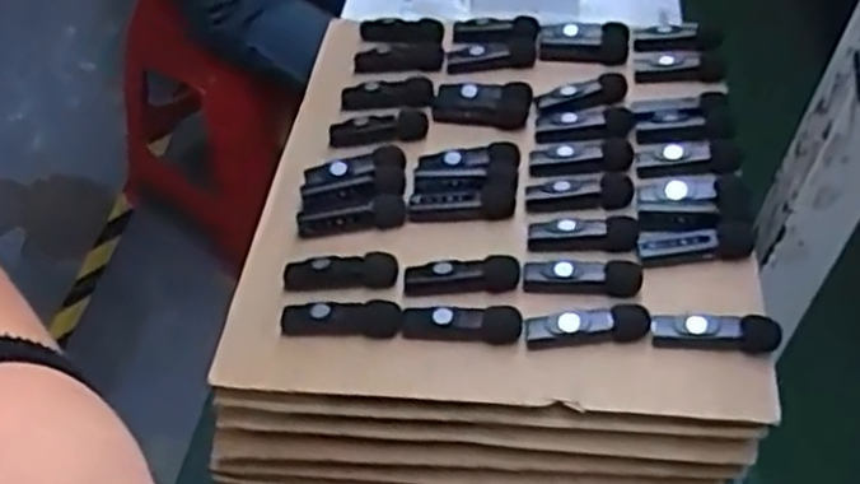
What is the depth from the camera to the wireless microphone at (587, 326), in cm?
47.9
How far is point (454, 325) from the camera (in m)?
0.481
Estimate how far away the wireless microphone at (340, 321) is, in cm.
49.8
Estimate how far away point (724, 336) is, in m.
0.464
